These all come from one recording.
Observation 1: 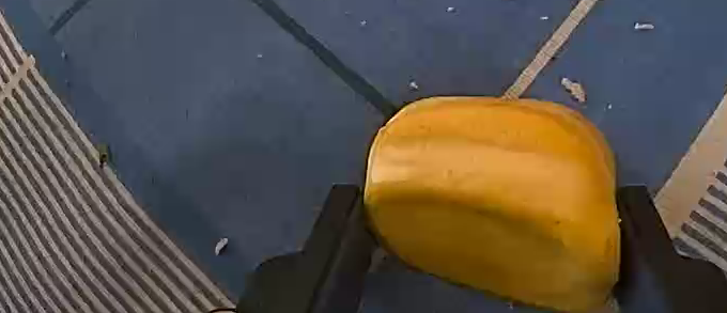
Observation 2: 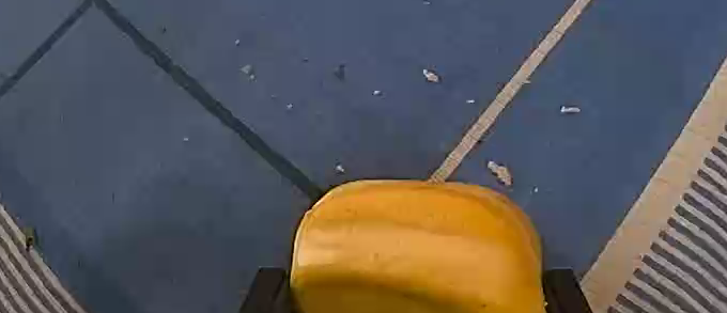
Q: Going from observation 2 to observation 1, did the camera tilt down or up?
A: down
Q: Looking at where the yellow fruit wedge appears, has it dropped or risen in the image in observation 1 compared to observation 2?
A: risen
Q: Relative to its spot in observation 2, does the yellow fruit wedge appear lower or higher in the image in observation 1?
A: higher
